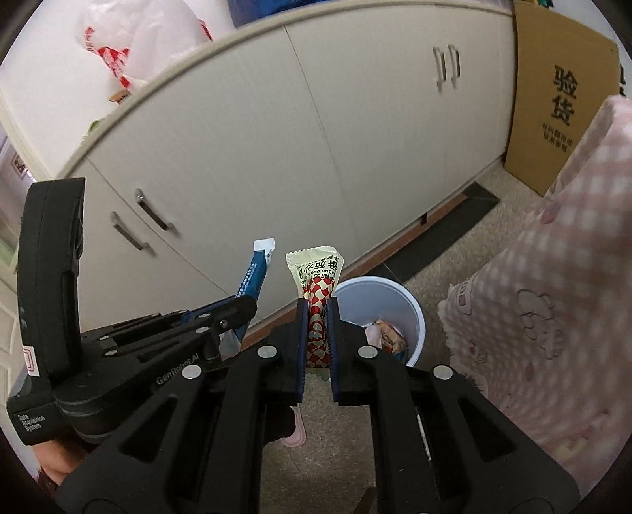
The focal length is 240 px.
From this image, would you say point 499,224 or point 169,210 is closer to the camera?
point 169,210

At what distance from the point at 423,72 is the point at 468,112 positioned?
27.3 cm

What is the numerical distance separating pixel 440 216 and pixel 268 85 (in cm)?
78.1

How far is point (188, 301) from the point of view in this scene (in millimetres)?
546

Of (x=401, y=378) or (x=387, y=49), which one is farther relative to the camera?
(x=387, y=49)

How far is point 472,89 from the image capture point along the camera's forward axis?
512 millimetres

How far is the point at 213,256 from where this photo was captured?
0.50 m

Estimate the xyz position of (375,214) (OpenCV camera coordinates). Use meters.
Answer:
(0.167, -0.082, 0.674)

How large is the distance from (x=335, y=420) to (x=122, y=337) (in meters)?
0.69

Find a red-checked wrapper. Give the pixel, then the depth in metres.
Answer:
(316, 292), 0.127 metres

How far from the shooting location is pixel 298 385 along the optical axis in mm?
66

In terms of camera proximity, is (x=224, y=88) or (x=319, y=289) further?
(x=224, y=88)

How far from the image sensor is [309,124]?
0.41 meters

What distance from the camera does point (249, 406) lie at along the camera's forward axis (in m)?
0.05

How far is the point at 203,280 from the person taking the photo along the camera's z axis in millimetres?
526

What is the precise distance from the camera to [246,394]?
0.185 feet

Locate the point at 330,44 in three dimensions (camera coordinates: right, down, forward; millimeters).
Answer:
(23, -342, 316)

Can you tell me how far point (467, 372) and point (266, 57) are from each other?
2.201 ft
